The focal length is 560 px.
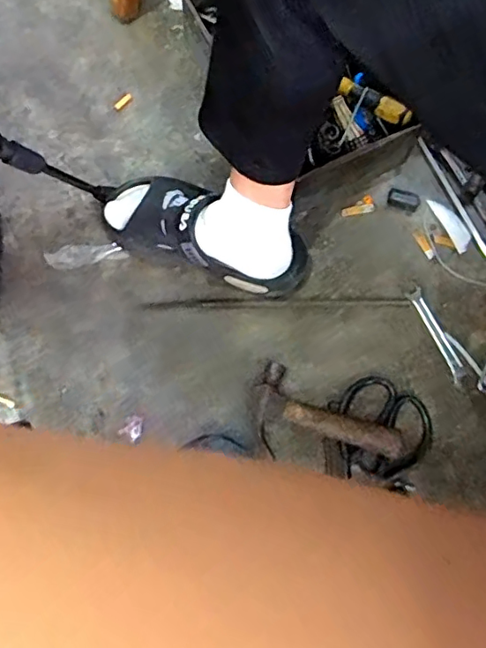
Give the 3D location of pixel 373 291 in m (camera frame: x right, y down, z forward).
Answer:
(0.174, -0.049, 0.759)

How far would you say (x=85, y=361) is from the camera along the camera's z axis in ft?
2.416

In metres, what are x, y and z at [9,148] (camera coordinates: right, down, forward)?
(-0.267, -0.201, 0.615)

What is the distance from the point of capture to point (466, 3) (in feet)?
1.259

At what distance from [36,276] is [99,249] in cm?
8.7

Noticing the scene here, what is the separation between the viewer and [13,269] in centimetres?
75.3

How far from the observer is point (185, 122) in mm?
805

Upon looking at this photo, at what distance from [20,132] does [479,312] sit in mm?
697

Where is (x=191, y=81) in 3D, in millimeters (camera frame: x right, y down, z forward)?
(-81, -378, 818)

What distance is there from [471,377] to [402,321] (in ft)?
0.342

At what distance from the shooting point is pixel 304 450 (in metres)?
0.723

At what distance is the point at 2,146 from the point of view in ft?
1.996

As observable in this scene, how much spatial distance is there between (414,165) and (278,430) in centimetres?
41.5

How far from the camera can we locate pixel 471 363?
2.402 ft

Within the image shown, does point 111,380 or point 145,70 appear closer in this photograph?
point 111,380

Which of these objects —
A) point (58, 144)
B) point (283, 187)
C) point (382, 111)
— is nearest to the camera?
point (283, 187)

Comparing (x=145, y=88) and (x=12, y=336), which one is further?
(x=145, y=88)

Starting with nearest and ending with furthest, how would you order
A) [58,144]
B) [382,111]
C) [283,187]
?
[283,187] → [382,111] → [58,144]

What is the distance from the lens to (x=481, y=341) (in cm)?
74.2

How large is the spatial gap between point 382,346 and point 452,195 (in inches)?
9.64

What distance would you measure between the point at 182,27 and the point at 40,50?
23.2 centimetres

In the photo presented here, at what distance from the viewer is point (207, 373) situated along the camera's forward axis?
0.737m

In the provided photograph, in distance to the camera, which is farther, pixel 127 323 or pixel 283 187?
pixel 127 323
